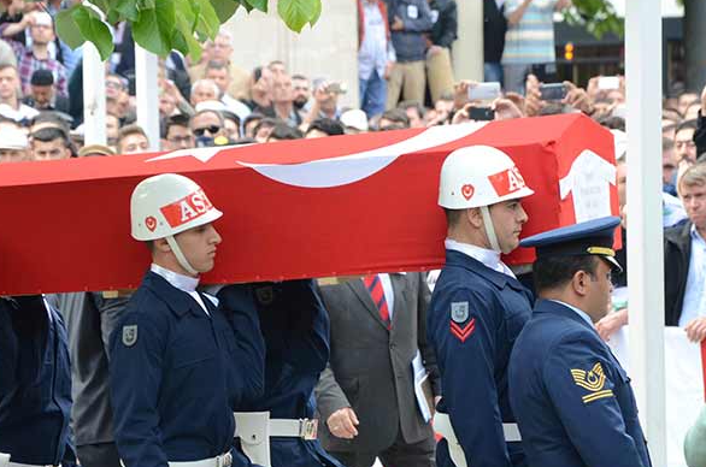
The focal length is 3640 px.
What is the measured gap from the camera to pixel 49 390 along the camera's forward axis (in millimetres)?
14269

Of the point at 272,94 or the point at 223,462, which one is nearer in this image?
the point at 223,462

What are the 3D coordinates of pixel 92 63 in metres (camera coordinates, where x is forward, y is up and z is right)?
(21.50, 1.01, -1.54)

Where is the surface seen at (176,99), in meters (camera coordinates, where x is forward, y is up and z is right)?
(29.54, 1.09, -1.43)

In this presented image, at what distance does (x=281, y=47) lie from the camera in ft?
141

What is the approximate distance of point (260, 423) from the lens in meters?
14.0

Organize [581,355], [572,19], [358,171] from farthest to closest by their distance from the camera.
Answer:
[572,19]
[358,171]
[581,355]

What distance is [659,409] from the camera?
1446 cm

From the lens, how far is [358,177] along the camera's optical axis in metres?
13.0

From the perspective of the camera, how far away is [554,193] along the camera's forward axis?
42.0 feet

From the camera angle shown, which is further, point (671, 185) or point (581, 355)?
point (671, 185)

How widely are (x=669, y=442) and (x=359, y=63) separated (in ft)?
70.9

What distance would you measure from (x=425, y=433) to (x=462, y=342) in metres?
4.60

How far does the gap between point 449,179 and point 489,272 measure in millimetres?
358

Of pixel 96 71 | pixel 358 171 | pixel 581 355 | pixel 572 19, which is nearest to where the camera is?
pixel 581 355

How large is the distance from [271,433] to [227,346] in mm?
731

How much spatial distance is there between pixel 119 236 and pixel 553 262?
9.13 feet

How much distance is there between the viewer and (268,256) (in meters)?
13.4

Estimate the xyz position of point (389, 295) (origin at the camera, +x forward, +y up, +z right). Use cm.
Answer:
(1703, -29, 17)

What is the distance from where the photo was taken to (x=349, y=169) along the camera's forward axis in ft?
42.9

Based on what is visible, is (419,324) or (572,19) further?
(572,19)

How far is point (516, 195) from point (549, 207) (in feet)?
0.82

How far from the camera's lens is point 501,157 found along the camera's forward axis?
12.6 m
